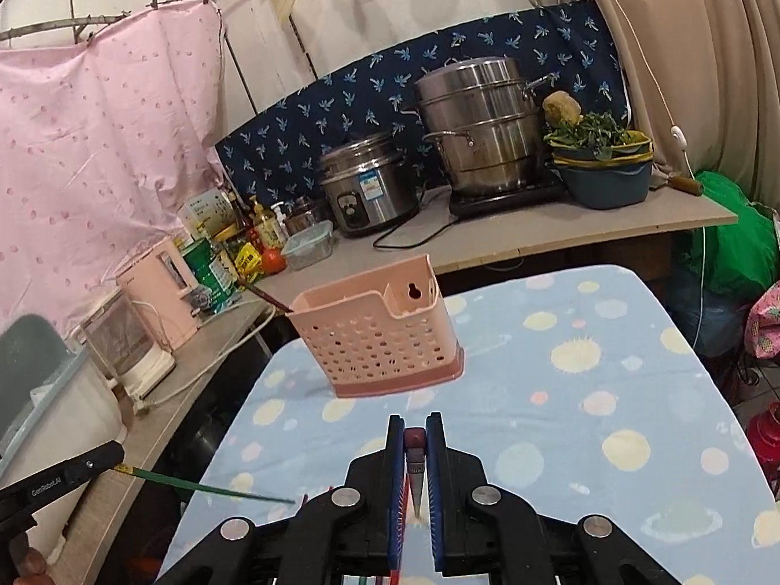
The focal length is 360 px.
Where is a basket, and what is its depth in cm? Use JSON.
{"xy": [379, 332], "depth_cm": 41.3}
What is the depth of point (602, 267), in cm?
53.3
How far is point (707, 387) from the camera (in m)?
0.283
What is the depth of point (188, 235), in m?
1.035
